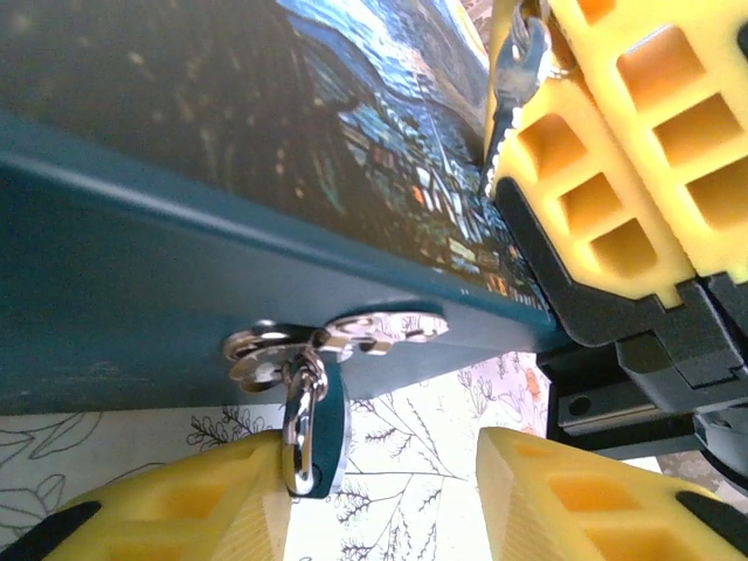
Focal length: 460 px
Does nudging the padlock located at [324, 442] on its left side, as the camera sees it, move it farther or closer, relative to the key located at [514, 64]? Closer.
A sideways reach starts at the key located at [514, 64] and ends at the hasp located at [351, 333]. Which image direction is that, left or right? Left.
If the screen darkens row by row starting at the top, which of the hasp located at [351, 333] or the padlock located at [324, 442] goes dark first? The hasp.
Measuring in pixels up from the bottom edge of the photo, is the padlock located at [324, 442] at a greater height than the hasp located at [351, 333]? No.
